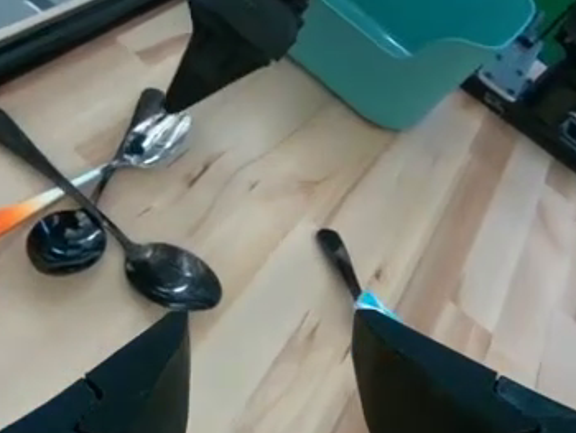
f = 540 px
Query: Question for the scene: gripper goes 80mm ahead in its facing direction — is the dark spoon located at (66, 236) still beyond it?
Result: Yep.
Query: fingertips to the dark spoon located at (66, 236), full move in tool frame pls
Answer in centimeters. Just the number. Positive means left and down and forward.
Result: [10.4, 4.9, 20.1]
